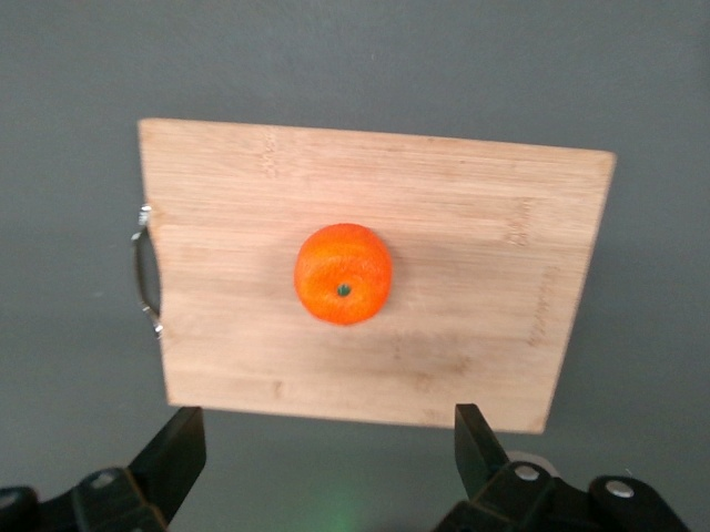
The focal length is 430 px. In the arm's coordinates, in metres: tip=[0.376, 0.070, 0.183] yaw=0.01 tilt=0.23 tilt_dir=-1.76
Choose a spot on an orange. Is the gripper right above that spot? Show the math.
Orange: at (342, 274)
Where the gripper would land: (350, 309)
Error right in the image ≈ -0.005 m
Error up in the image ≈ 0.024 m
Image right, in the arm's axes = (cos(yaw), sin(yaw)) = (cos(0.01), sin(0.01)) = (1.000, 0.010)
Image up, in the arm's axes = (-sin(yaw), cos(yaw)) = (-0.010, 1.000)
Move = error right × image right + error up × image up = -0.005 × (1.000, 0.010) + 0.024 × (-0.010, 1.000) = (-0.005, 0.024) m
New position = tip + move = (0.376, 0.070) + (-0.005, 0.024) = (0.371, 0.094) m
Distance to move = √((-0.005)² + 0.024²) = 0.025 m
Lined up (within 0.02 m)? 0.025 ≥ 0.02, so no
